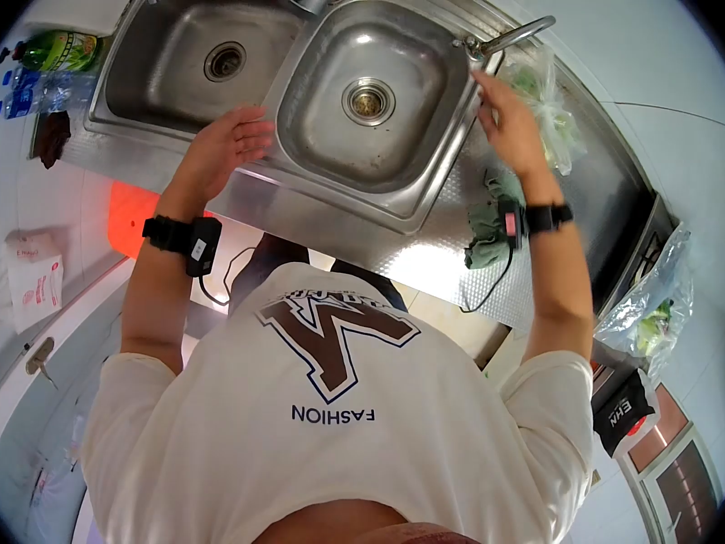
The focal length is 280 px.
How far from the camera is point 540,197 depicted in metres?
0.28

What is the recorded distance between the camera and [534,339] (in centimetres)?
29.1

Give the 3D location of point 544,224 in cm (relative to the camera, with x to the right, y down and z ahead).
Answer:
(22.6, -6.1, 28.8)

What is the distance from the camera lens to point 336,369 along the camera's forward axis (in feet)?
0.73

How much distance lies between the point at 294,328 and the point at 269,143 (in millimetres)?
285

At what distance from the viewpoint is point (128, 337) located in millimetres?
243

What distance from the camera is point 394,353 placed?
23.6cm

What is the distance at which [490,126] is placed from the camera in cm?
29.7

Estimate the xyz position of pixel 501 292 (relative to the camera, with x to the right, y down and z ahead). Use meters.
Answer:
(0.301, 0.043, 0.545)

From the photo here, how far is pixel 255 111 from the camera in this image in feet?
1.00

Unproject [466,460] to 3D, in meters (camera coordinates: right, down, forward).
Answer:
(0.076, 0.134, 0.155)

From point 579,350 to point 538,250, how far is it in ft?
0.44

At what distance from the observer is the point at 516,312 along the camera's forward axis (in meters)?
0.56

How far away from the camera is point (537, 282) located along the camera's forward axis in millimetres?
307
